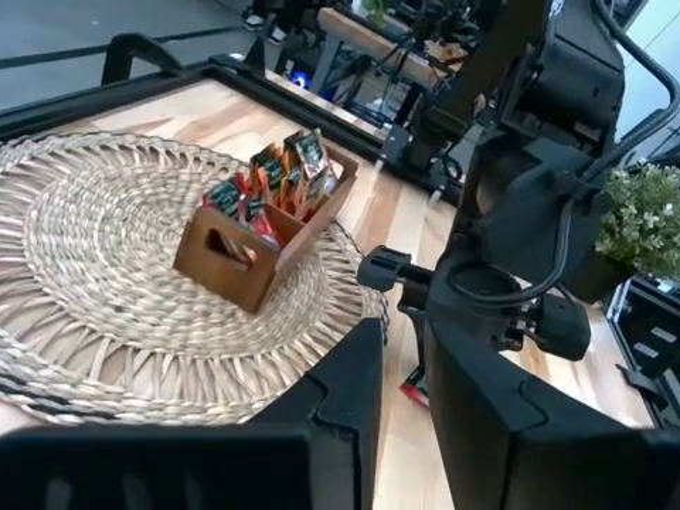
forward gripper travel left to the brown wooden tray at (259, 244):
9in.
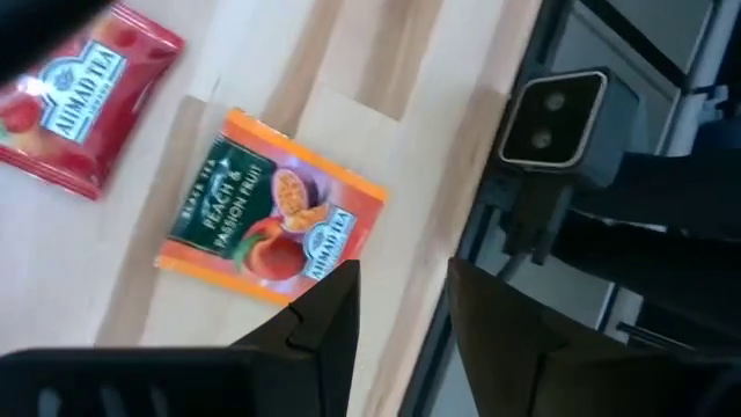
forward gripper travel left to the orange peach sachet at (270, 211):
2in.
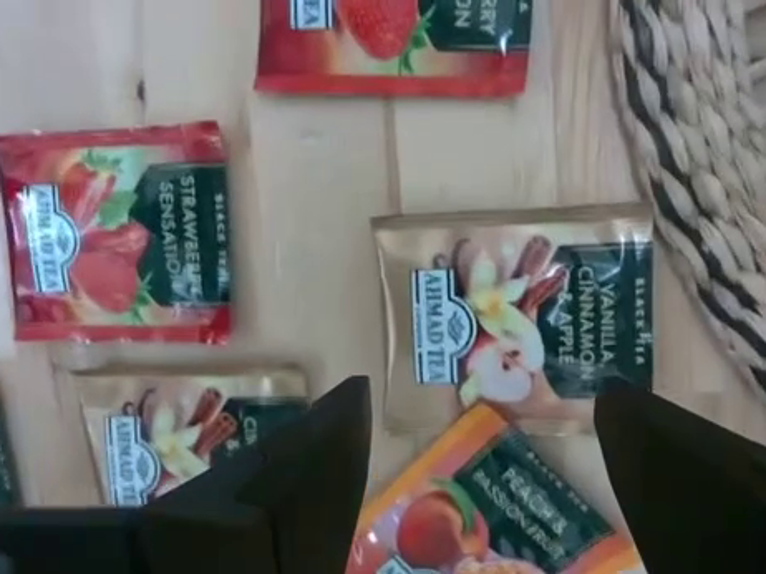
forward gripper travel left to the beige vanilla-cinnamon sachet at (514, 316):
2in.
